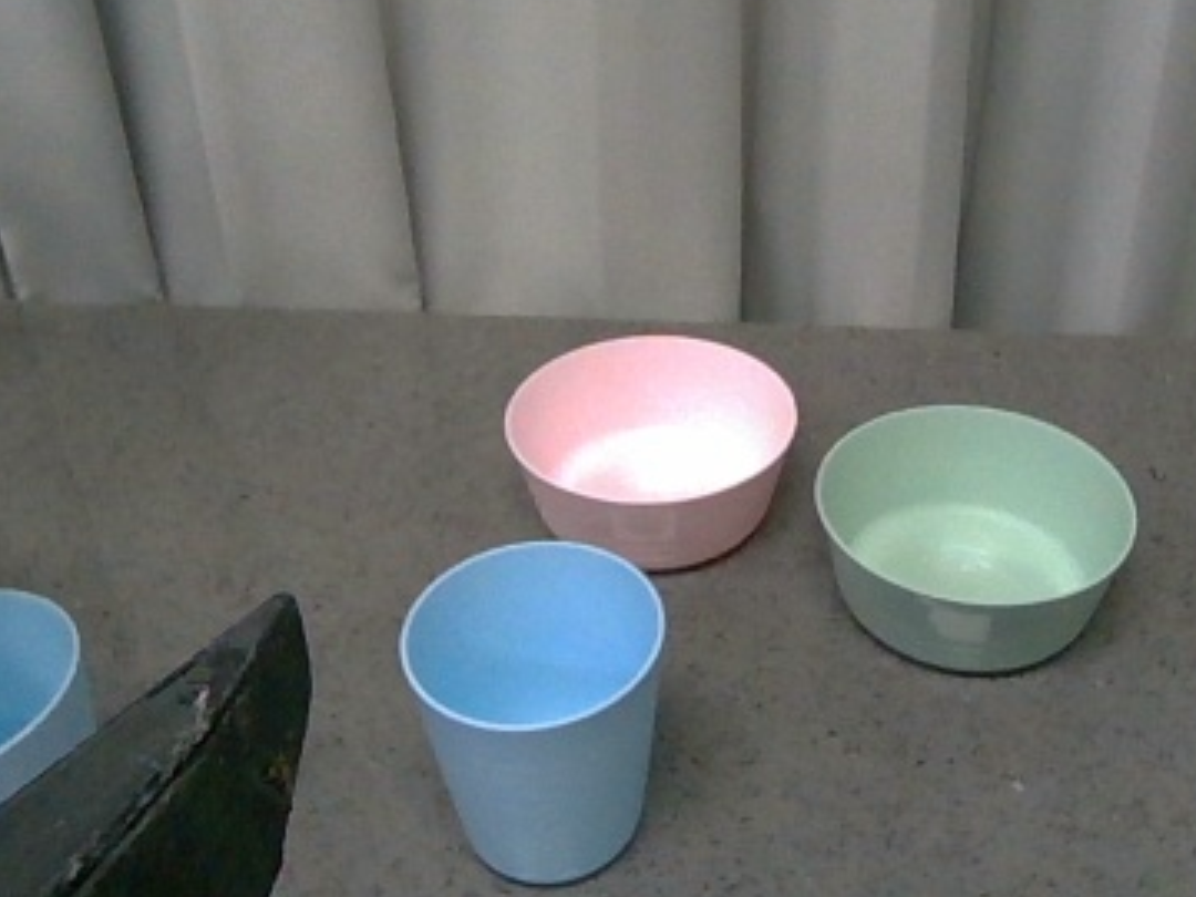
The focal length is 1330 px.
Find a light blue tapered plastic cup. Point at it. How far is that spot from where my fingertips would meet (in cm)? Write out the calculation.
Where the fingertips would meet: at (820, 631), depth ~ 10.0 cm
Light blue tapered plastic cup: at (533, 642), depth ~ 42.8 cm
Ahead = object depth - fingertip depth = 42.8 - 10.0 = 32.8 cm
Right of the fingertips ~ -6.7 cm
Down from the fingertips ~ 7.7 cm
Total distance = sqrt(ahead**2 + right**2 + down**2) = sqrt(32.8**2 + (-6.7)**2 + 7.7**2) = 34.4 cm
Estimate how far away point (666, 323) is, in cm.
70.4
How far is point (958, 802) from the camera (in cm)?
43.0
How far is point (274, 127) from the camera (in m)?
0.650
